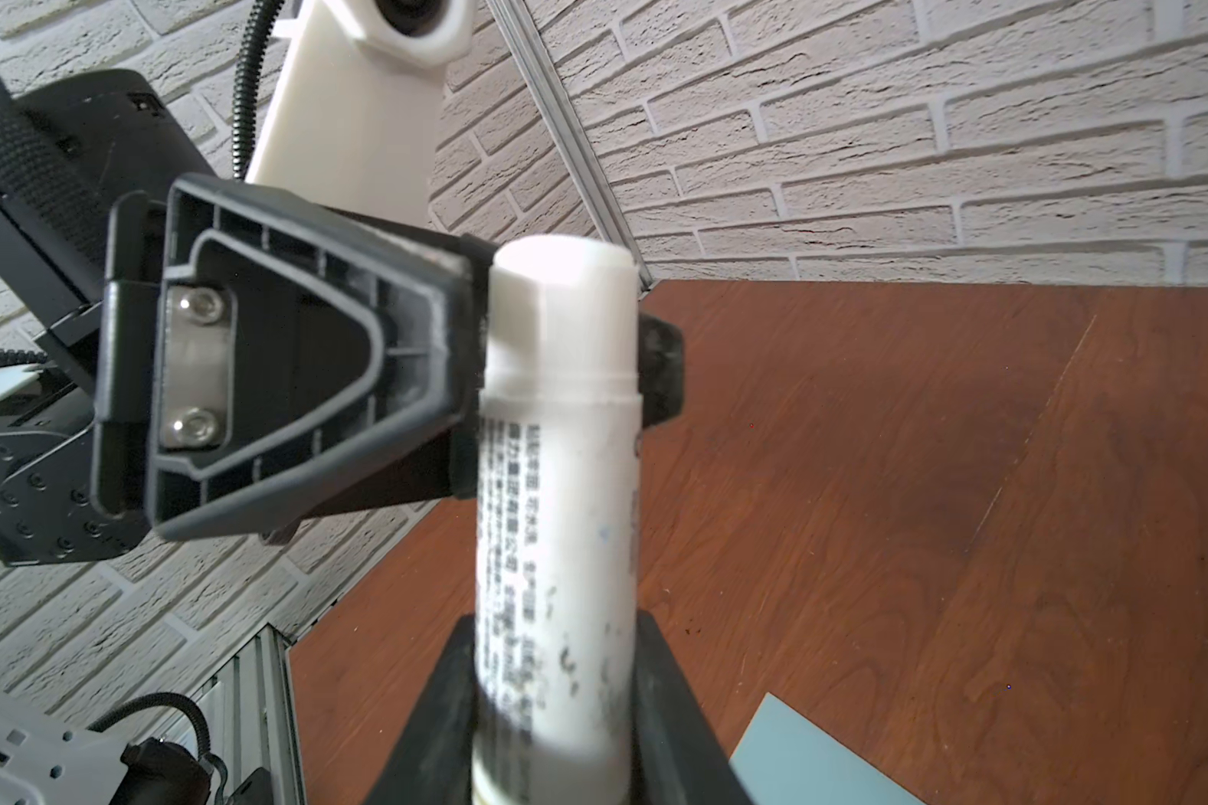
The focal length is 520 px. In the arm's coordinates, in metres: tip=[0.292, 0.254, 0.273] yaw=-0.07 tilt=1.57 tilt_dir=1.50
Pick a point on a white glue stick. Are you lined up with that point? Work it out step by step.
White glue stick: at (559, 398)
Going straight down, the gripper lands at: (544, 642)
Error right in the picture ≈ 0.027 m
Error up in the picture ≈ -0.002 m
Picture right, in the arm's axes = (cos(yaw), sin(yaw)) = (cos(-0.07), sin(-0.07)) = (0.998, -0.070)
Picture up, in the arm's axes = (-sin(yaw), cos(yaw)) = (0.070, 0.998)
Move = error right × picture right + error up × picture up = 0.027 × (0.998, -0.070) + (-0.002) × (0.070, 0.998) = (0.027, -0.004) m
Target = tip + move = (0.292, 0.254) + (0.027, -0.004) = (0.319, 0.250) m
Length of the move = √(0.027² + (-0.004)²) = 0.027 m
Lined up (within 0.02 m)? 0.027 ≥ 0.02, so no
